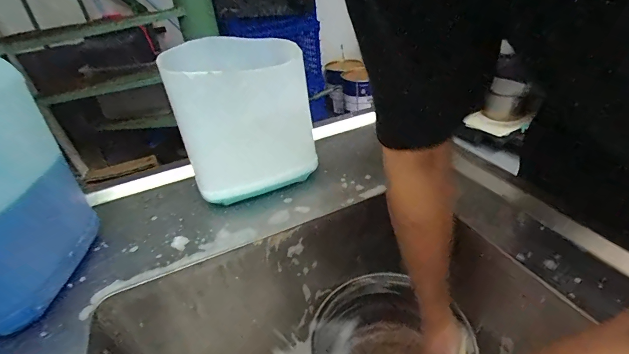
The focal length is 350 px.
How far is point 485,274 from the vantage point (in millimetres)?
518

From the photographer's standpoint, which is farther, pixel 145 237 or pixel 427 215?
pixel 145 237

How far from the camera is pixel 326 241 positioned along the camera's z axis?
1.772ft

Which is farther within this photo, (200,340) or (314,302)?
(314,302)

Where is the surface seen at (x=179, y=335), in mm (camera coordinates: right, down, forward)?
(-195, 227, 510)

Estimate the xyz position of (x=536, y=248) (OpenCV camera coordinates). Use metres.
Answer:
(0.254, 0.082, 0.406)

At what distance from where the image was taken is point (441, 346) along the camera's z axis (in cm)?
50.7

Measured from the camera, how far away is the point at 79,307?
1.378 feet

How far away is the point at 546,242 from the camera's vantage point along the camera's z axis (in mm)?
402

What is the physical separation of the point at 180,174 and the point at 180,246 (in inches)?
7.67

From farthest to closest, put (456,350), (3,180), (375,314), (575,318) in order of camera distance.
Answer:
(375,314), (456,350), (575,318), (3,180)

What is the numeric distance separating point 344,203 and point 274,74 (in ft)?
0.686

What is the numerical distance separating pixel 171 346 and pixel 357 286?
30.5 centimetres

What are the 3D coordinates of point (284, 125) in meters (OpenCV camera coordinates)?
(-0.044, -0.074, 0.513)

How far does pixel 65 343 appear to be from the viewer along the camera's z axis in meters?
0.383

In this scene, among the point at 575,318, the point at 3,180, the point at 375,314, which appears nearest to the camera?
the point at 3,180

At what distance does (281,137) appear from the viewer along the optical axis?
0.517m

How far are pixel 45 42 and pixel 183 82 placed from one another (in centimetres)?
13.2

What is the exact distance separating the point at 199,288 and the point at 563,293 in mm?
437

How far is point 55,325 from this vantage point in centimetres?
39.8

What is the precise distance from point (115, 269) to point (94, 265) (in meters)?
0.031

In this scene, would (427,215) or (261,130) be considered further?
(261,130)

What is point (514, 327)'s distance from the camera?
1.585 ft
